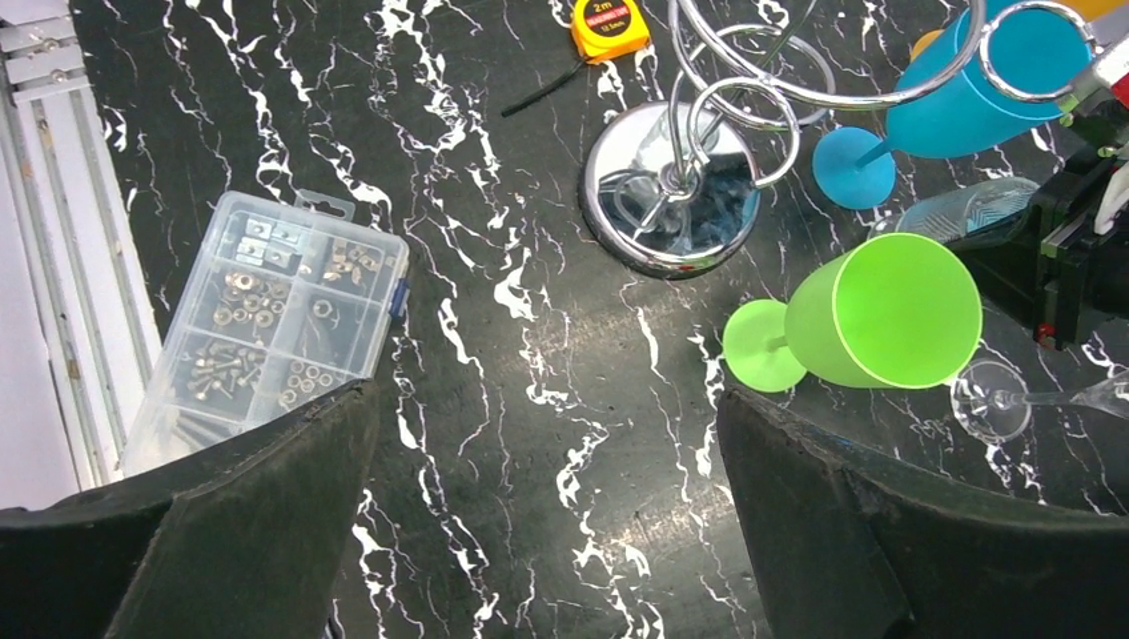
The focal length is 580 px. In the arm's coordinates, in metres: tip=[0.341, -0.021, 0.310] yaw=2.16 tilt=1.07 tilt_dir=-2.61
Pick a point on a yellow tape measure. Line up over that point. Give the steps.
Yellow tape measure: pixel (609, 27)
Going straight down, the gripper lands at: (511, 421)
Error right in the image: about 0.075 m
Error up in the image: about 0.319 m
Image right, in the arm's axes = (cos(yaw), sin(yaw)) = (cos(2.16), sin(2.16)) = (-0.556, 0.831)
Image up, in the arm's axes = (-sin(yaw), cos(yaw)) = (-0.831, -0.556)
Move = error right * image right + error up * image up = 0.075 * (-0.556, 0.831) + 0.319 * (-0.831, -0.556) = (-0.307, -0.115) m
New position = tip + move = (0.341, -0.021) + (-0.307, -0.115) = (0.034, -0.136) m
Length of the move = sqrt((-0.307)^2 + (-0.115)^2) = 0.328 m
Already lined up (within 0.02 m)? 0.328 >= 0.02, so no
